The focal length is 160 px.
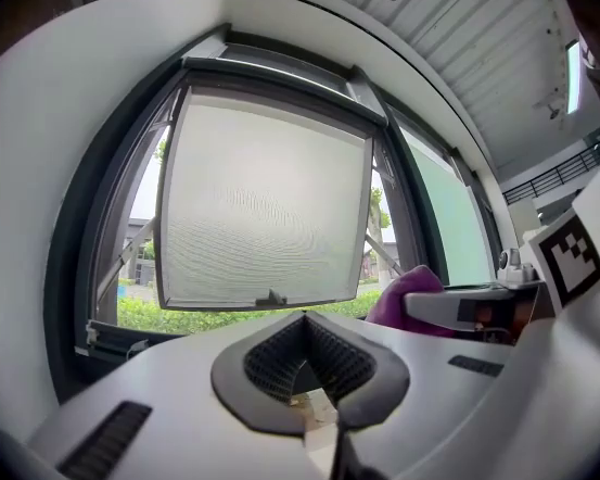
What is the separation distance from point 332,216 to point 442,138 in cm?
193.0

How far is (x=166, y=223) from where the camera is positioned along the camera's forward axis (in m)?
0.437

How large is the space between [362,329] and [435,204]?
3.161 ft

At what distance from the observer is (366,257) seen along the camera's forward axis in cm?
68.7

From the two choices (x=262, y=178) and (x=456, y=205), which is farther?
(x=456, y=205)

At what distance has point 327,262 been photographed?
0.644 meters

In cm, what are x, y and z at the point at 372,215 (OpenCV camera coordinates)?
(31.1, -10.3, 66.0)

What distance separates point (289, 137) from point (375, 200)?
436 millimetres

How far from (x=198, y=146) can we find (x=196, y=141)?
1.7 centimetres

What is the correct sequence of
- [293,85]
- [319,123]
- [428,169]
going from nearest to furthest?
[293,85]
[319,123]
[428,169]

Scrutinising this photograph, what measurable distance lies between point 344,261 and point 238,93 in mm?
752

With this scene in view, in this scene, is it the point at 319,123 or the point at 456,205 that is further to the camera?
the point at 456,205

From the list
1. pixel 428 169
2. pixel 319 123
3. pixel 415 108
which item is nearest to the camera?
pixel 319 123

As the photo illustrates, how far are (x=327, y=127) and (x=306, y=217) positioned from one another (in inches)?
15.19

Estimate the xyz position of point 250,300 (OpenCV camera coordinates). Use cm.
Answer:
(-17.7, 21.4, 55.4)

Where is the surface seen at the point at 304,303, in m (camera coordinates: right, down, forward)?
(0.016, 0.251, 0.625)

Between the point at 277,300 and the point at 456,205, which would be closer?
the point at 277,300

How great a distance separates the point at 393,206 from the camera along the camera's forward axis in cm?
55.5

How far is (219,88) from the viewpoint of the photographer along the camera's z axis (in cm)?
39.1

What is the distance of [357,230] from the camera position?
2.223 feet

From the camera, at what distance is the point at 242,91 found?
0.418 metres

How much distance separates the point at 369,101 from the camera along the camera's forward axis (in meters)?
0.660

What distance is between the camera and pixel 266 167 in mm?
529
